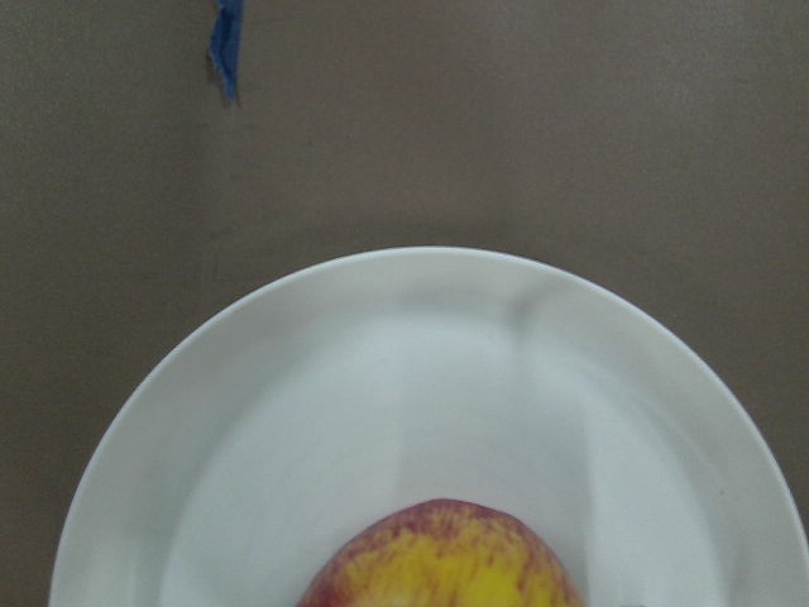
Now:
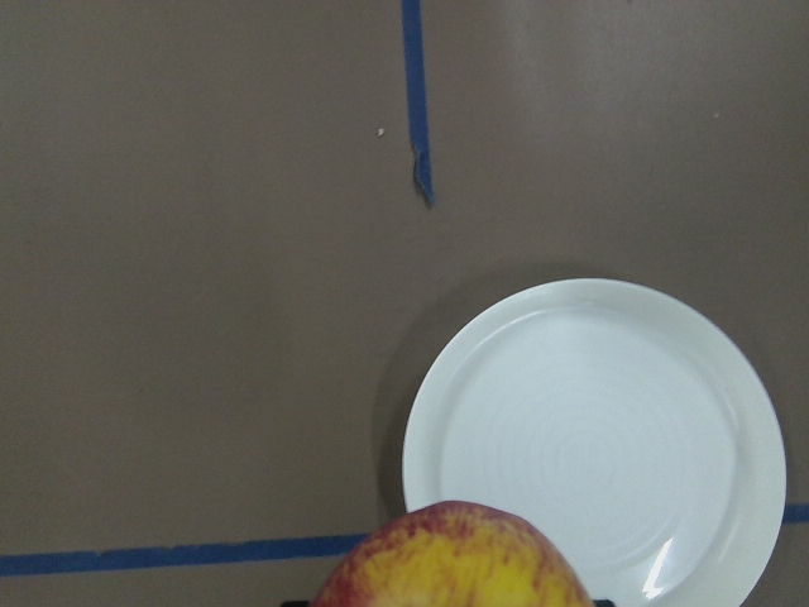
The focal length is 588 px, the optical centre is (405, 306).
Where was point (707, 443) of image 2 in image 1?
[681, 585]
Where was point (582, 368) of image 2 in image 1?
[457, 414]
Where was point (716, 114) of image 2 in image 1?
out of view
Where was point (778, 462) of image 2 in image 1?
out of view
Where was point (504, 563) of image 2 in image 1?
moved
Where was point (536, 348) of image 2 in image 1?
[377, 367]
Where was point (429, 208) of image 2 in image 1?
[226, 104]
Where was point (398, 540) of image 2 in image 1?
moved
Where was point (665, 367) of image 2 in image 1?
[615, 430]
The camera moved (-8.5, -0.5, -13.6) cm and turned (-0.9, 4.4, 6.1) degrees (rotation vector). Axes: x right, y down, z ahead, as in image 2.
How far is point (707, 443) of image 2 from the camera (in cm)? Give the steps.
In image 1: (681, 585)
Lens distortion: small
Without the rotation = (681, 585) rotated by (0.9, -4.4, -6.1) degrees = (652, 537)
Parallax in y = 537 − 443 = 94 px
Pixels from centre = 537 − 306 = 231 px
Depth = (focal length × move down − pixels from centre × move ahead) ÷ parallax = (588 × (-0.5) − 231 × (-13.6)) ÷ 94 = (-294 − (-3141.6)) ÷ 94 = 2847.6 ÷ 94 = 30.3 cm
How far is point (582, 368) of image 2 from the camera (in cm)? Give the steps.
In image 1: (457, 414)
Lens distortion: small
Without the rotation = (457, 414) rotated by (0.9, -4.4, -6.1) degrees = (422, 400)
Parallax in x = 422 − 582 = -160 px
Pixels from centre = 422 − 405 = 17 px
Depth = (focal length × move right − pixels from centre × move ahead) ÷ parallax = (588 × (-8.5) − 17 × (-13.6)) ÷ (-160) = (-4998 − (-231.2)) ÷ (-160) = -4766.8 ÷ (-160) = 29.8 cm
